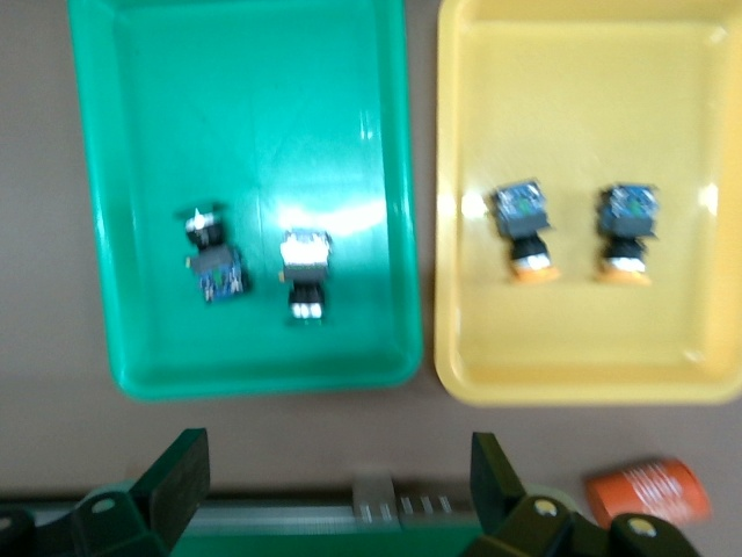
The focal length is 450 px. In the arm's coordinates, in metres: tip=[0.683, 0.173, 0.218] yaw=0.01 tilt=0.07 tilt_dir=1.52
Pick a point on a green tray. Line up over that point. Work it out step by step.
Green tray: at (261, 107)
Spot straight below the gripper: (358, 338)
Offset right in the image ≈ -0.076 m
Offset up in the image ≈ 0.193 m
Image right, in the arm's axes = (cos(yaw), sin(yaw)) = (cos(0.01), sin(0.01)) = (1.000, 0.010)
Image up, in the arm's axes = (-sin(yaw), cos(yaw)) = (-0.010, 1.000)
Move = offset right · image right + offset up · image up = -0.076 · (1.000, 0.010) + 0.193 · (-0.010, 1.000) = (-0.078, 0.192) m
Target = tip + move = (0.683, 0.173) + (-0.078, 0.192) = (0.605, 0.365) m
Distance to move = √((-0.078)² + 0.192²) = 0.207 m
Lined up before moving (within 0.02 m)? 0.207 ≥ 0.02, so no
